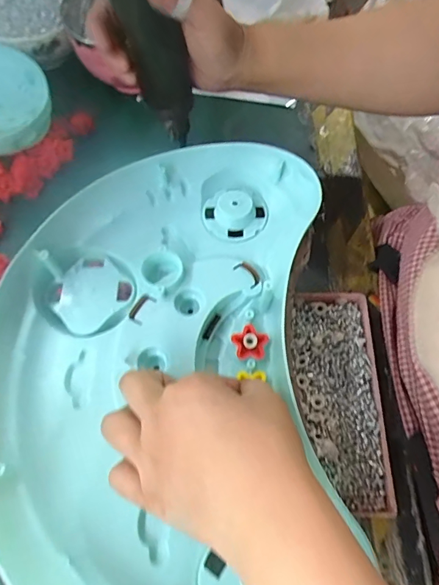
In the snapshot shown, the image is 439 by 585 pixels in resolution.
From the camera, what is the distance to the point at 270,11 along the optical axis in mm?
508

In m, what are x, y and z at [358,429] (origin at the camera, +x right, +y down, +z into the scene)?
(0.098, 0.096, 0.295)

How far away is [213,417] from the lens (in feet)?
0.655

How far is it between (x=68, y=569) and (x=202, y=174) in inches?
11.07

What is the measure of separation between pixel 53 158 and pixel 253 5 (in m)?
0.303

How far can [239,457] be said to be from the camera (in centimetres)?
18.5

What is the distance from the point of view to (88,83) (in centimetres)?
51.4

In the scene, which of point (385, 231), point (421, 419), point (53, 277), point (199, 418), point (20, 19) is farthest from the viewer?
point (20, 19)

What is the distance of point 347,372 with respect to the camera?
318 millimetres

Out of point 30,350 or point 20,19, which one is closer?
point 30,350

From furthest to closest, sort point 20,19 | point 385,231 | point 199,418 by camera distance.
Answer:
point 20,19
point 385,231
point 199,418

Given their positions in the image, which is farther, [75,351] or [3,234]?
[3,234]

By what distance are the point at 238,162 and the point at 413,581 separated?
318mm

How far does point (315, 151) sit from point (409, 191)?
24.93 inches

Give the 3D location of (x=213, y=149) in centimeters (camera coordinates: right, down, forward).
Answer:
(-0.5, -11.4, 33.5)

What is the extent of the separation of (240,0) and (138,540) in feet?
1.830

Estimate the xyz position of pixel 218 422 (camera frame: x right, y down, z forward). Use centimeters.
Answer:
(0.0, 6.1, 19.7)

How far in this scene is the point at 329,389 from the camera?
31.3 centimetres

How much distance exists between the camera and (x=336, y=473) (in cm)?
28.1

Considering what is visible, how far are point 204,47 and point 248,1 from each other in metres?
0.253

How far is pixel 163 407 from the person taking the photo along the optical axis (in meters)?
0.216

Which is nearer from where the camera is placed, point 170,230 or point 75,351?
point 75,351

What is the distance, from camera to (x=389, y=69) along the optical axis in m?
0.340
